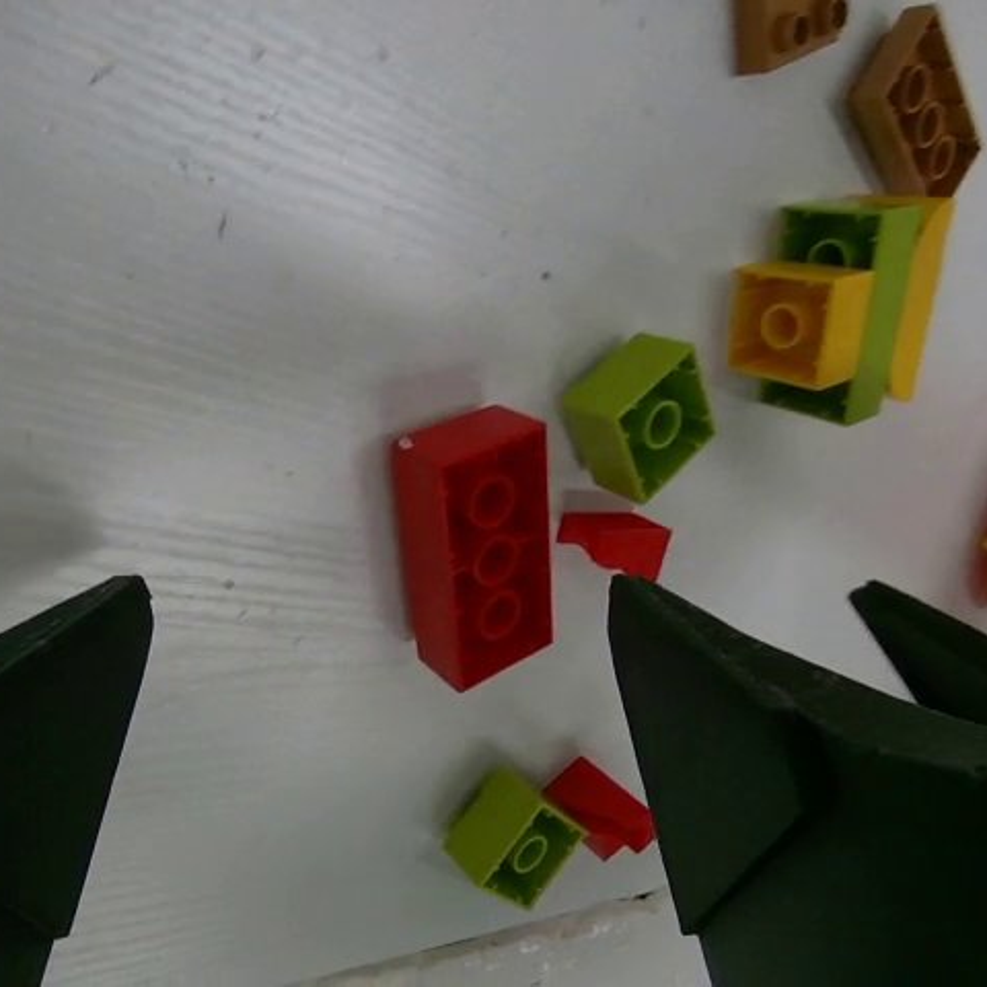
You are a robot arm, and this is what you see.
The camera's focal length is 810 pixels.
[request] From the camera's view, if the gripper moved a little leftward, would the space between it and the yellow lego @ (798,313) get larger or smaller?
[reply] larger
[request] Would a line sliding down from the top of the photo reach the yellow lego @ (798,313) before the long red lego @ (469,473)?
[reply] yes
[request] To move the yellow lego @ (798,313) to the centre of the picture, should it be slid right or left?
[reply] left
